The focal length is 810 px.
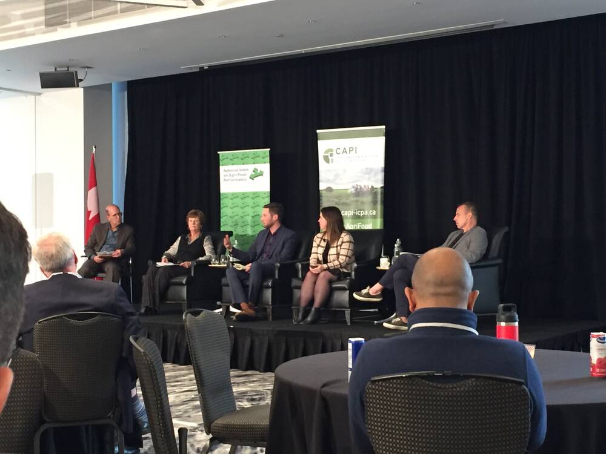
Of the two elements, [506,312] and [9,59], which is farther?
[9,59]

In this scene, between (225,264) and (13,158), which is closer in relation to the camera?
(225,264)

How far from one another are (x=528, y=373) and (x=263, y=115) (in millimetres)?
7595

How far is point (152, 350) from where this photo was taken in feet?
8.32

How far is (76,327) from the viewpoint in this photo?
329 cm

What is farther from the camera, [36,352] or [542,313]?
[542,313]

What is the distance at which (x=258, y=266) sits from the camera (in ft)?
23.9

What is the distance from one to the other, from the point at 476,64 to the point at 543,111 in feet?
2.82

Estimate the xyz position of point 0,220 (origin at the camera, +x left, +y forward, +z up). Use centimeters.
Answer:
(24, 64, 1)

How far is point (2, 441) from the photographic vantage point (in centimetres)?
270

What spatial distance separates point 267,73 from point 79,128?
2.51 meters

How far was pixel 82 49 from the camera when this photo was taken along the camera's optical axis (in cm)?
826

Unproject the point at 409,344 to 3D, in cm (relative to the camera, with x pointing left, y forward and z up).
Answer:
(-26, 200, -29)

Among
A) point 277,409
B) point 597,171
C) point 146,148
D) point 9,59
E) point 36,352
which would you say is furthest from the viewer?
point 146,148

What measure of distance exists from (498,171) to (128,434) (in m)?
5.04

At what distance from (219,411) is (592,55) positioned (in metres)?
5.45

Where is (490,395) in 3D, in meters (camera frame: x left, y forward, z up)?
(-0.44, 1.89, -0.39)

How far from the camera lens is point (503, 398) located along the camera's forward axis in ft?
6.22

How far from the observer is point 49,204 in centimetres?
1034

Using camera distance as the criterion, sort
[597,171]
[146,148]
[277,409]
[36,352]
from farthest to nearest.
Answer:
[146,148], [597,171], [36,352], [277,409]

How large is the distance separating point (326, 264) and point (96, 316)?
3757 millimetres

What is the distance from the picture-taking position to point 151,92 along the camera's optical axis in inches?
402

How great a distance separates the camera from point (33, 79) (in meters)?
9.68
